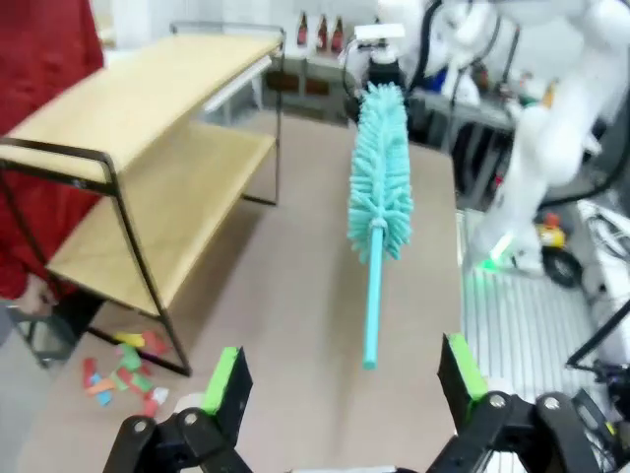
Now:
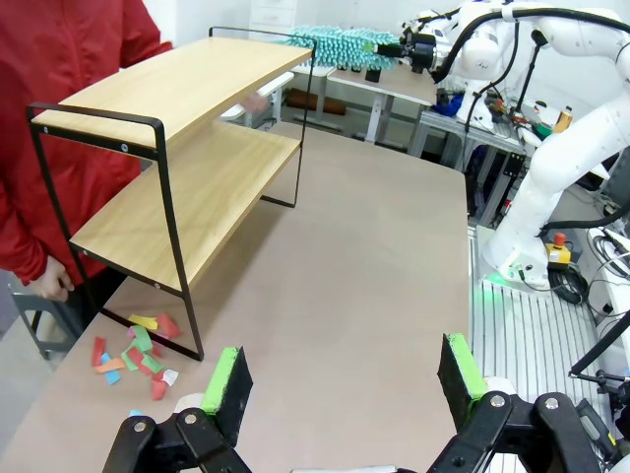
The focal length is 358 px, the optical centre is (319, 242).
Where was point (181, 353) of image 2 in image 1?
[170, 369]
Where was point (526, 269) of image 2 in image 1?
[518, 255]
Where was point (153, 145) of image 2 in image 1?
[103, 181]
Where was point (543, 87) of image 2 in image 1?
[530, 56]
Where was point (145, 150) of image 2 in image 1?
[98, 184]
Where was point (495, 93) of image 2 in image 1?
[480, 66]
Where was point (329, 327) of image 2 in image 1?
[316, 333]
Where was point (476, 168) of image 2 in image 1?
[464, 144]
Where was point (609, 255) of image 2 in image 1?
[603, 236]
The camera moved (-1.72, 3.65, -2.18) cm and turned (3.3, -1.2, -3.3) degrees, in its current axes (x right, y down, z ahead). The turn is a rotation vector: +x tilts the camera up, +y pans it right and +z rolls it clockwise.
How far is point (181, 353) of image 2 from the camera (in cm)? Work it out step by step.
In image 1: (170, 369)
Lens distortion: too large to triangulate
Depth ≈ 48.6 cm
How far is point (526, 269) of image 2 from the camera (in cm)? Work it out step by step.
In image 1: (518, 255)
Lens distortion: too large to triangulate
Depth ≈ 87.3 cm
